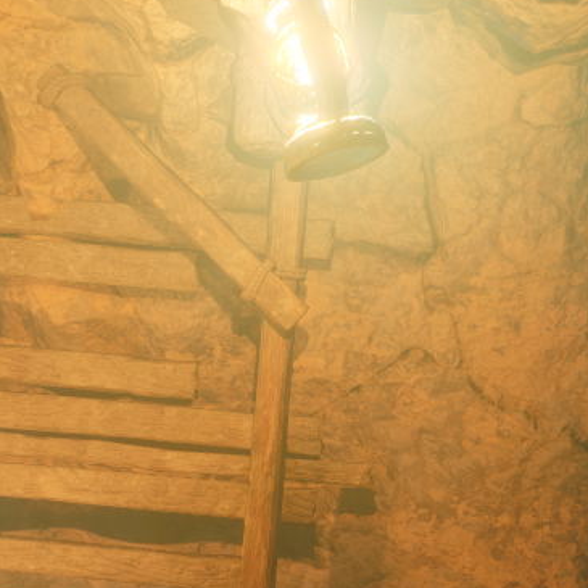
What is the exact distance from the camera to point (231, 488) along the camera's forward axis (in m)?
3.40

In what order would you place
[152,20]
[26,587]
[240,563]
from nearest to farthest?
[152,20], [240,563], [26,587]

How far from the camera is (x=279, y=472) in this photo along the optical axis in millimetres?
3144

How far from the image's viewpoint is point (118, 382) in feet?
11.4

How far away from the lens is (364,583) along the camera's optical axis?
375 cm

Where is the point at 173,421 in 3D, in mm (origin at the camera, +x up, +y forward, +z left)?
(-865, 3440, 796)

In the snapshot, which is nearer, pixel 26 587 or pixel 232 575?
pixel 232 575

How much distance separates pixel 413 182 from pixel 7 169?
2636 mm

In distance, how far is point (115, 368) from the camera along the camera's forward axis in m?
3.46

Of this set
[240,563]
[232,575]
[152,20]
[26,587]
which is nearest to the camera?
[152,20]

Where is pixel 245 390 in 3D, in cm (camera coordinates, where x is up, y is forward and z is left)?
(-75, 391, 36)

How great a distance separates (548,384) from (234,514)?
7.74ft

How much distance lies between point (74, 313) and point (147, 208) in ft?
3.15

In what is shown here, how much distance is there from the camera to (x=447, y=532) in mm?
3577

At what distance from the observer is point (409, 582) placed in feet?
11.9

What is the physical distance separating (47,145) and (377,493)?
10.6 ft

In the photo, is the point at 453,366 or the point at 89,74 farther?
the point at 453,366

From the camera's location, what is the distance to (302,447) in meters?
3.35

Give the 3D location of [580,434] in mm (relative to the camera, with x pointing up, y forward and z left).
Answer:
(-978, 3352, -1997)

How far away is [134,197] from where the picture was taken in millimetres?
3681

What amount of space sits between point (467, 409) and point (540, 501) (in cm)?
82

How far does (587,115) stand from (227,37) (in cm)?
219
